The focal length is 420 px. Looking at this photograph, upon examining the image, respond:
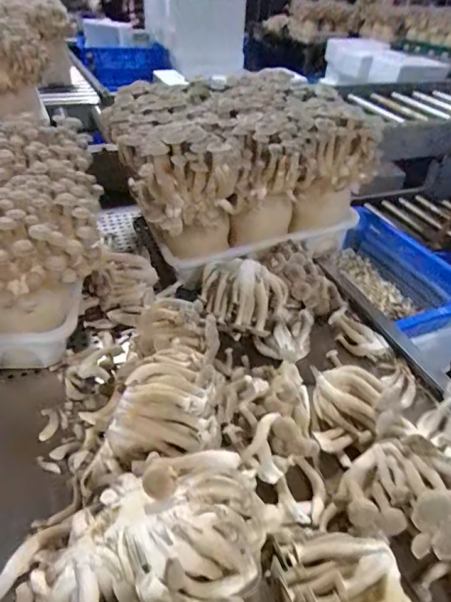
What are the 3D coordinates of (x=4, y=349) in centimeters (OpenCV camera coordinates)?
(-35.4, 7.8, 66.5)

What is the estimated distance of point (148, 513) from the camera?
0.377 meters

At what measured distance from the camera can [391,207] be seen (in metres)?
2.574

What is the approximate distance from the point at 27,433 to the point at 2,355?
5.81 inches

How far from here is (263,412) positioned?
56.7 cm

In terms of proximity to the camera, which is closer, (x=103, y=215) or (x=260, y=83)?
(x=260, y=83)

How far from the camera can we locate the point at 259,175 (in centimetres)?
76.8

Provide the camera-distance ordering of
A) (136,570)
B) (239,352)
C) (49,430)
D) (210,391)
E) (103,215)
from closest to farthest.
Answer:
(136,570), (210,391), (49,430), (239,352), (103,215)

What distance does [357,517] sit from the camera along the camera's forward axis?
1.542 ft

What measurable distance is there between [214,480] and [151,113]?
717mm

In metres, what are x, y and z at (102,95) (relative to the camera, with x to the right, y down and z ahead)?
(-0.499, -0.831, 1.679)

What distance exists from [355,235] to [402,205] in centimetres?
122.3

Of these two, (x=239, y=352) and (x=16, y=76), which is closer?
(x=239, y=352)

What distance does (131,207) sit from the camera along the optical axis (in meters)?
1.178

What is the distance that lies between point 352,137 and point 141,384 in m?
0.610

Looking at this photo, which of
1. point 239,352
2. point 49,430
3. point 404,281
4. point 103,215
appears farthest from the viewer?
point 404,281

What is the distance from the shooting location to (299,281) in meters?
0.786

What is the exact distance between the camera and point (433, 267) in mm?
1389

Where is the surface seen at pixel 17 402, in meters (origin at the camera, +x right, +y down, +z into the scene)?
(-0.325, 0.158, 0.649)

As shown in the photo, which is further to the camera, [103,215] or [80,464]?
[103,215]

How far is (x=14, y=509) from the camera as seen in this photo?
1.684ft

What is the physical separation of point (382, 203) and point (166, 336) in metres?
2.331

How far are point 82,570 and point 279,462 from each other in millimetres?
283
